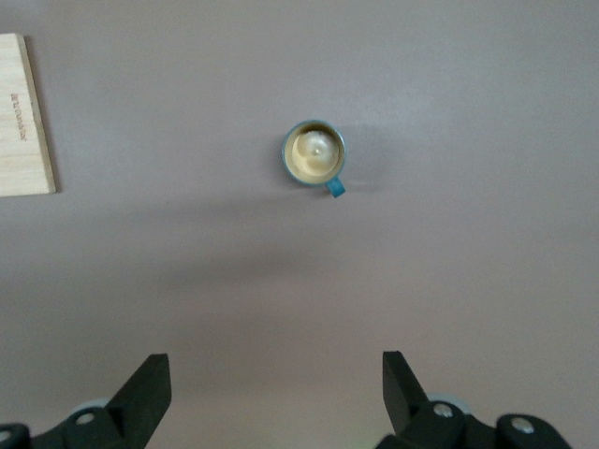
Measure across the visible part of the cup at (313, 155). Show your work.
Physical size ≈ 9.6 cm
Opposite edges: (313, 120), (313, 186)
Apparent size = 186 - 120 = 66 px
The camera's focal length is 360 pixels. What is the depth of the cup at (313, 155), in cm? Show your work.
Depth = focal length * physical size / apparent size = 360 * 9.6 / 66 = 52.4 cm
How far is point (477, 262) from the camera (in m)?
0.576
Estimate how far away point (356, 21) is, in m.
0.519
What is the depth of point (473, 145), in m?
0.542
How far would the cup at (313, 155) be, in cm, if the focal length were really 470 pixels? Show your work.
Depth = focal length * physical size / apparent size = 470 * 9.6 / 66 = 68.4 cm
